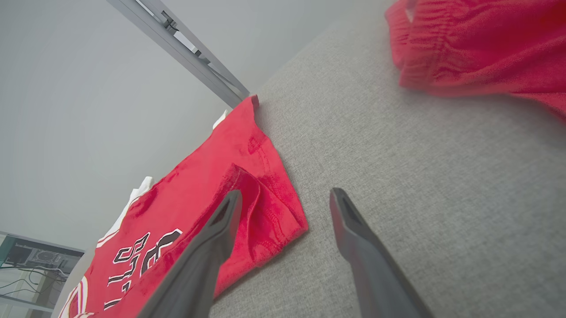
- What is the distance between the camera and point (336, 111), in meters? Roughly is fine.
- 0.19 meters.
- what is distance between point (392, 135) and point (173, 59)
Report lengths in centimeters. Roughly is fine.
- 54 centimeters.
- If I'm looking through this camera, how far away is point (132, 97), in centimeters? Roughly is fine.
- 54 centimeters.
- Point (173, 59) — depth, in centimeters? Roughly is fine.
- 50 centimeters.
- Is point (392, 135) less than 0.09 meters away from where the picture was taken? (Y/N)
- N.
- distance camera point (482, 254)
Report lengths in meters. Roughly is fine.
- 0.09 meters.
